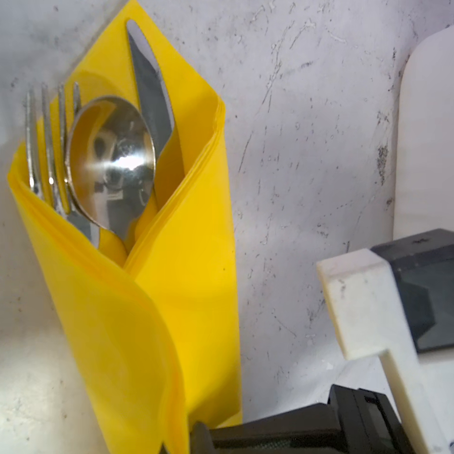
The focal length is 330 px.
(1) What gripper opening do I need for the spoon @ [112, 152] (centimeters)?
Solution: about 3.1 centimeters
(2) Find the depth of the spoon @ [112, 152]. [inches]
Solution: about 4.6 inches
